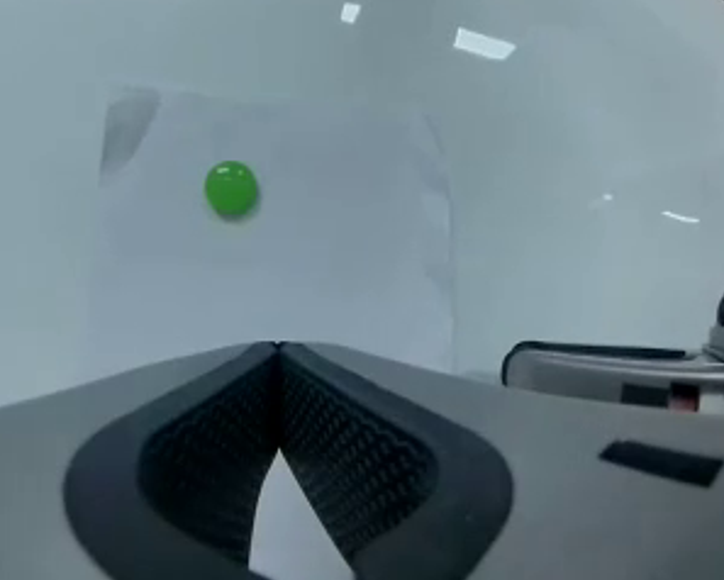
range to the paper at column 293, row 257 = 21cm
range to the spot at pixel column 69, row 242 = 18cm
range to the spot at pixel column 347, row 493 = 9cm
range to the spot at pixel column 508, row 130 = 24cm
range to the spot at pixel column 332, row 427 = 9cm
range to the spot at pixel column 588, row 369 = 15cm
